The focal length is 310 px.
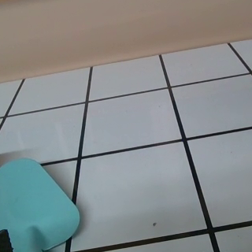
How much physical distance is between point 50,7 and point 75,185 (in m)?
0.286

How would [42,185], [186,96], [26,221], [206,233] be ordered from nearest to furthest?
[206,233] → [26,221] → [42,185] → [186,96]

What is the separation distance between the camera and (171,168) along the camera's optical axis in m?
0.260

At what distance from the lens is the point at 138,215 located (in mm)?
229

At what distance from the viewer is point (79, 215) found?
0.789 ft

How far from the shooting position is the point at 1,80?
0.500 metres

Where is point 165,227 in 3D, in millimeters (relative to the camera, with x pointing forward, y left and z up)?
(215, -28, -72)

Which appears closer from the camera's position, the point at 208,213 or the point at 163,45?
the point at 208,213

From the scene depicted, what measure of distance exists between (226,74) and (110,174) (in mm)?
197

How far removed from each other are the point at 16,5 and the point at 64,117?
0.194 meters

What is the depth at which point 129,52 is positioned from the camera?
0.479 m

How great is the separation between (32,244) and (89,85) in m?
0.237

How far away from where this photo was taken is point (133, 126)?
32.0 cm

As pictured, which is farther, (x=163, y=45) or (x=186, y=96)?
(x=163, y=45)

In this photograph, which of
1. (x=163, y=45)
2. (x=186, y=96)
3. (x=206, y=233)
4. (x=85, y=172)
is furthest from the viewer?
(x=163, y=45)

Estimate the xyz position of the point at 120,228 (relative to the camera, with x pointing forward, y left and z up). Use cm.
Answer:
(22.3, 0.4, -7.4)

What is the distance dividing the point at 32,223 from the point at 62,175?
0.060 metres

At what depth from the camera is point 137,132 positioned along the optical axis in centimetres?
31.0

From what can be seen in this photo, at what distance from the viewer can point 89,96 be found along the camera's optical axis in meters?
0.388

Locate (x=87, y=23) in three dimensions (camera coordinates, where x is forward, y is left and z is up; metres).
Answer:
(0.457, 0.054, 0.148)

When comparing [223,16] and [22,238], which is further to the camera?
[223,16]

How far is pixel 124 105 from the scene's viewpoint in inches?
14.00

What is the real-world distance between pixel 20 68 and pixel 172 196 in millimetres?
349
